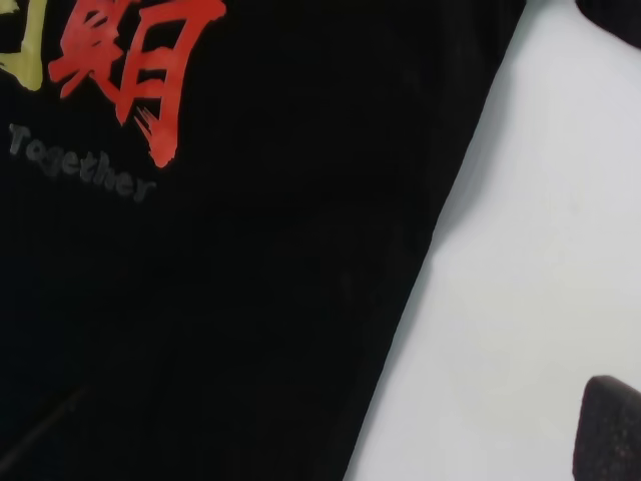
> How far from the camera would you say the spot at pixel column 492, row 456 is? (in cm)
22.7
> In this picture, how far from the camera is the spot at pixel column 210, row 116? (in cm)
23.5
> From the camera, how far is the spot at pixel column 252, row 307? (in cm)
24.1
> From this vantage point, how far off is the spot at pixel column 256, row 241? (in cm)
23.7
> Is the spot at pixel column 371, row 415 nearer than 50 cm to the camera or not? Reply YES or NO.
YES
> Estimate the distance between the camera and the spot at pixel column 60, row 439. (in cm)
27.1
